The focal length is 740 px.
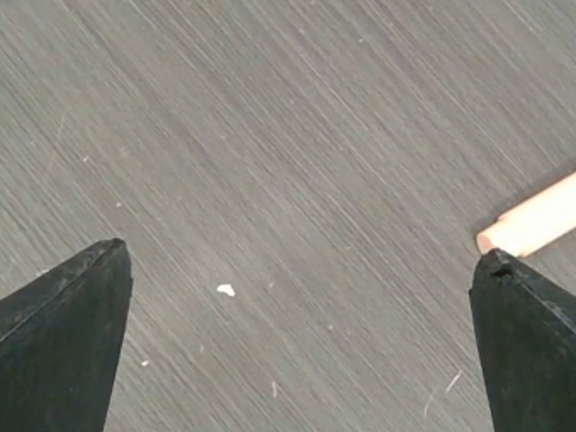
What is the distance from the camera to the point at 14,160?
0.442 meters

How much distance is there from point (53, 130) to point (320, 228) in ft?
0.575

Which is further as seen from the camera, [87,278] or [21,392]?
[87,278]

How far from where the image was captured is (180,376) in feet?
1.417

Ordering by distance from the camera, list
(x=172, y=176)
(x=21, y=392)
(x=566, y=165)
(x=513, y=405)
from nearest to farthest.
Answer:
(x=21, y=392), (x=513, y=405), (x=172, y=176), (x=566, y=165)

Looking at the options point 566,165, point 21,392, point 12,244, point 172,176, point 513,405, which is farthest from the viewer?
point 566,165

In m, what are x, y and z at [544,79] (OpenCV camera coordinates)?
(0.189, -0.101, 0.529)

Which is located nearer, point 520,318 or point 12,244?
point 520,318

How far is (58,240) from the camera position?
0.436 m

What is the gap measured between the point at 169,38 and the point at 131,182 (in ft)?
0.332

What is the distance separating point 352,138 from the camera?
488 mm

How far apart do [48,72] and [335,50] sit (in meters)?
0.189

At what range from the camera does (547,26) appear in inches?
21.26

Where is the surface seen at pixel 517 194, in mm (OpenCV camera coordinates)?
(159, -15, 502)

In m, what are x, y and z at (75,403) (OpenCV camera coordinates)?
(-0.034, 0.030, 0.121)

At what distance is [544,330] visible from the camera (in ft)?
0.336

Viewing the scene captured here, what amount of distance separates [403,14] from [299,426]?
0.289m

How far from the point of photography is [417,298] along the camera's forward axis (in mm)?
471

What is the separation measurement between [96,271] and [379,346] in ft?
1.143

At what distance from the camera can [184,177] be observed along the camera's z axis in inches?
18.11

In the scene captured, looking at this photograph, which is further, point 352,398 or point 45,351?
point 352,398

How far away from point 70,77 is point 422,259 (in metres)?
0.252

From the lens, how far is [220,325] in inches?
17.44
